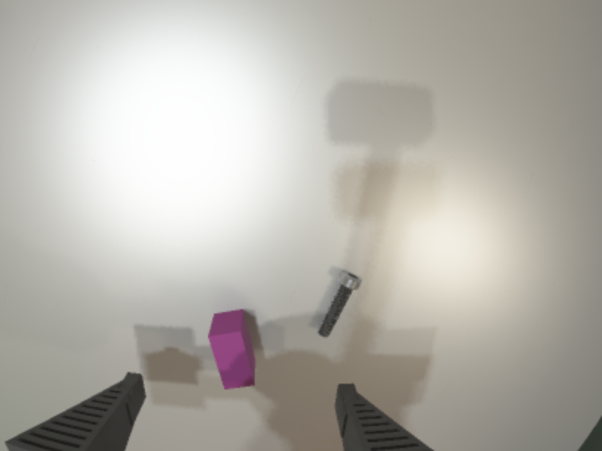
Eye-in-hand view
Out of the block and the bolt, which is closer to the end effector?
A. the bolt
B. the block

B

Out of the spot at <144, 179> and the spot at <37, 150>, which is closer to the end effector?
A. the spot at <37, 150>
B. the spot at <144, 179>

B

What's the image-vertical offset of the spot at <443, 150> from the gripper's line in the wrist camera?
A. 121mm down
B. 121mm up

B

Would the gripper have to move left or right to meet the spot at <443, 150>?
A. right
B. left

A

